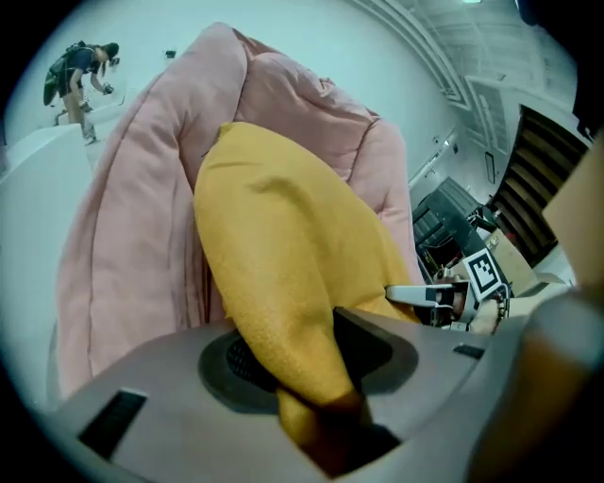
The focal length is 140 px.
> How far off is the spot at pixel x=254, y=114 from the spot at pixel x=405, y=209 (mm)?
I get 459 mm.
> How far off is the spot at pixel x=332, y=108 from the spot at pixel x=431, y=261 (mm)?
I get 1452 mm.
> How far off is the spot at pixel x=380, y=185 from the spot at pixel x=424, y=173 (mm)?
I get 3197 mm.
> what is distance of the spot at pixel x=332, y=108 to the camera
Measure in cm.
I'd say 27.6 cm.
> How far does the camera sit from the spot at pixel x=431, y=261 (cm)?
Roughly 105.2 cm.
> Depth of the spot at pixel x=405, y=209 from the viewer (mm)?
About 361 mm.
